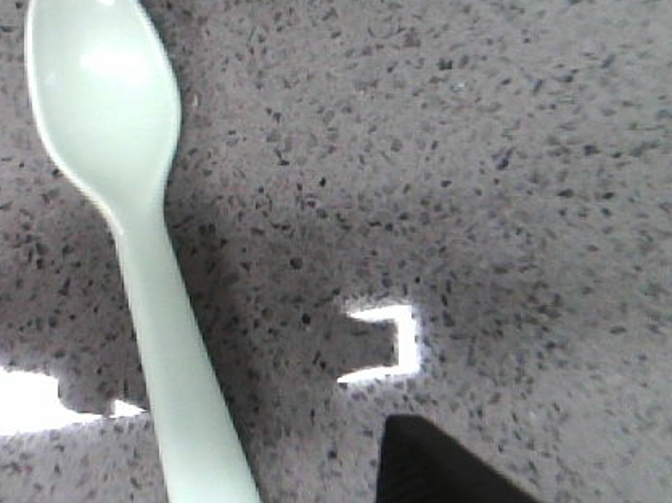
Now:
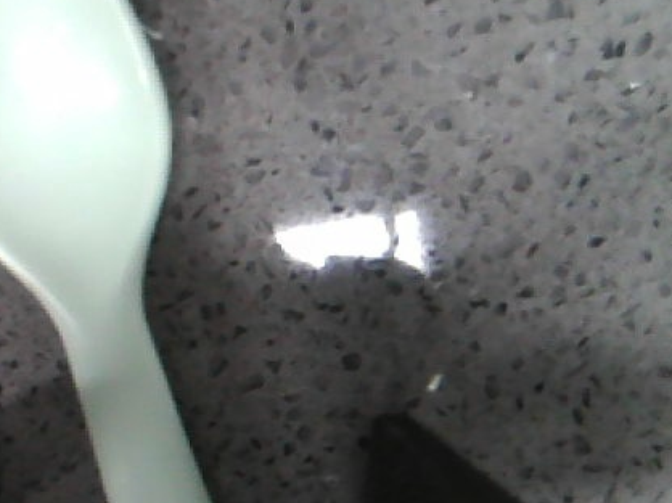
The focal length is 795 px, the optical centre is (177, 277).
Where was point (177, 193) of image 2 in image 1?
[184, 152]
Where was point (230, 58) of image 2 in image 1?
[216, 69]
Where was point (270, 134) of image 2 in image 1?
[241, 115]
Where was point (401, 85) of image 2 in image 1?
[319, 86]
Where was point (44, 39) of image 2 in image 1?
[108, 51]
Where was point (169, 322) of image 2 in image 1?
[179, 235]
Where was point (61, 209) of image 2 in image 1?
[114, 153]
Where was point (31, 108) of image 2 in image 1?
[98, 91]
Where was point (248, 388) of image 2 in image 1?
[229, 280]
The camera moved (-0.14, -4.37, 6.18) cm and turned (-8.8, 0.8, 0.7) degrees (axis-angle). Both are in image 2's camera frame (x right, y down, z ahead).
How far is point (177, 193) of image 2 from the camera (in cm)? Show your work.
Same point in image 1: (184, 152)
Lens distortion: small
Corrected for the turn = (184, 152) rotated by (8.8, -0.8, -0.7) degrees = (171, 23)
Disparity in y = 23 - 193 = -170 px
Pixels from centre = 23 - 277 = -254 px
Depth = (focal length × move down - pixels from centre × move ahead) / disparity = (795 × (-4.37) - (-254) × 6.18) / (-170) = (-3474.15 - (-1569.72)) / (-170) = -1904.43 / (-170) = 11.2 cm
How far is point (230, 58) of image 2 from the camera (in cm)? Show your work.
Same point in image 1: (216, 69)
Lens distortion: small
Corrected for the turn = (216, 69) rotated by (8.8, -0.8, -0.7) degrees = (203, -68)
Disparity in y = -68 - 58 = -126 px
Pixels from centre = -68 - 277 = -345 px
Depth = (focal length × move down - pixels from centre × move ahead) / disparity = (795 × (-4.37) - (-345) × 6.18) / (-126) = (-3474.15 - (-2132.1)) / (-126) = -1342.05 / (-126) = 10.7 cm
